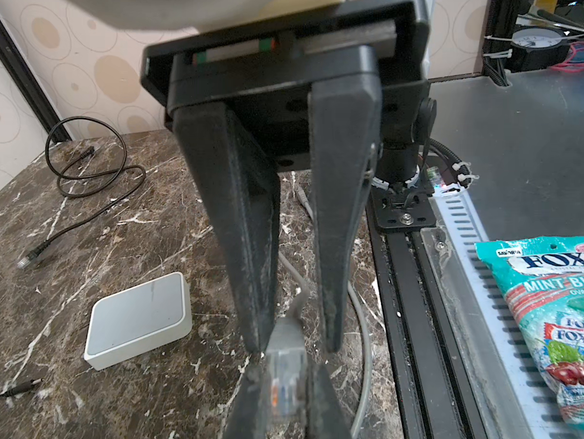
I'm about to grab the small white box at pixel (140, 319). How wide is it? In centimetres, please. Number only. 7.4
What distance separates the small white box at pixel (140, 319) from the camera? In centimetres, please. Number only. 34.2
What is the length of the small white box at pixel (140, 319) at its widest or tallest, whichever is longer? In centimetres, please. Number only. 10.9
